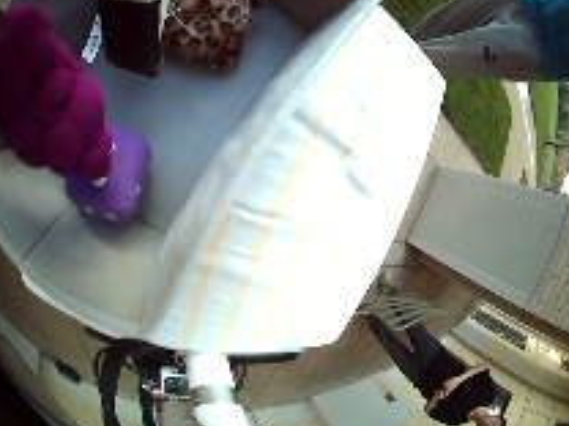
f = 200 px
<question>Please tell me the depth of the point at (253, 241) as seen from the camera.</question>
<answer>31 centimetres</answer>
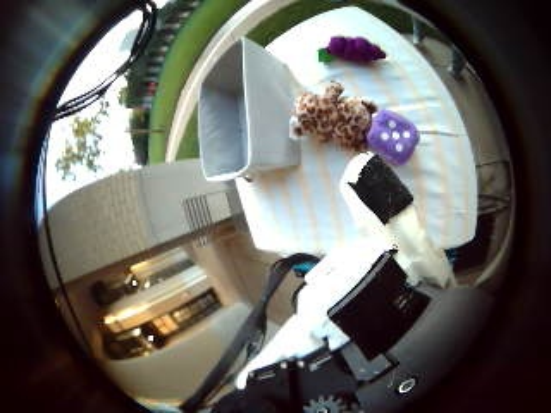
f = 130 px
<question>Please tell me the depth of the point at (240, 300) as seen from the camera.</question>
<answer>340 centimetres</answer>
